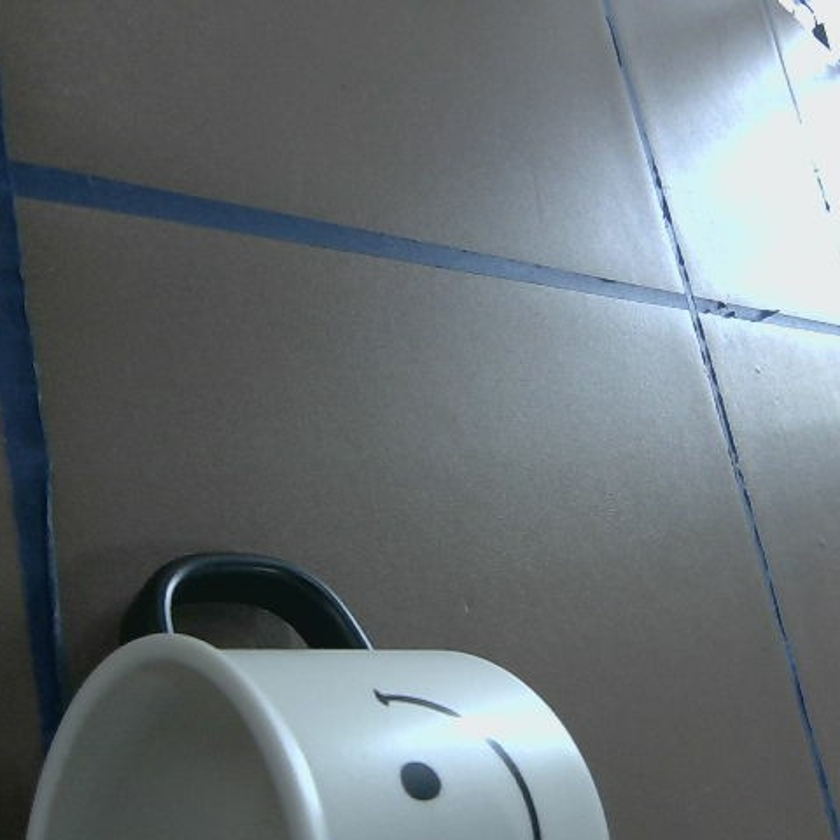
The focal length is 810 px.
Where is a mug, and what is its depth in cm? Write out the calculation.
Location: (189, 739)
Opposite edges: (76, 697), (538, 697)
Size in the image = 538 - 76 = 462 px
Actual size ~ 9.8 cm
Depth = focal length * actual size / size in the image = 810 * 9.8 / 462 = 17.2 cm
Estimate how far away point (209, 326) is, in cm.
23.2
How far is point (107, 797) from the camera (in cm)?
16.1
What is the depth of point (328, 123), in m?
0.293
